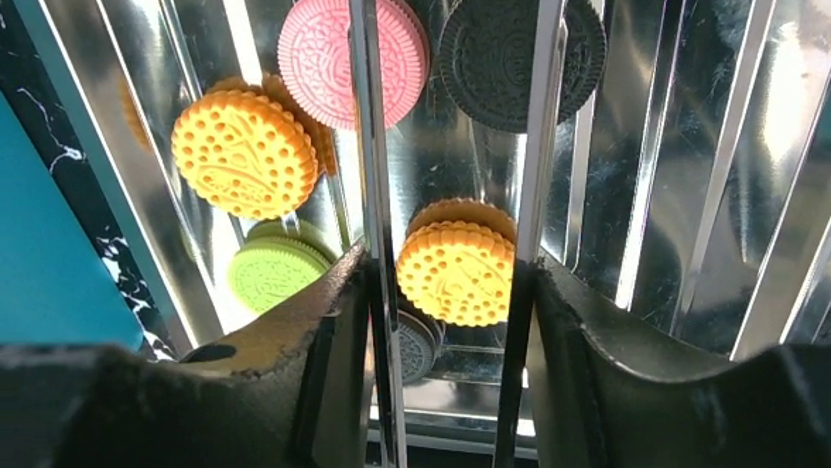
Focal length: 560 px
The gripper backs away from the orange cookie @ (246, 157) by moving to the right.
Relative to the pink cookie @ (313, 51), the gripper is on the right.
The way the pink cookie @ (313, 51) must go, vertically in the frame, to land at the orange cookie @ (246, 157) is down.
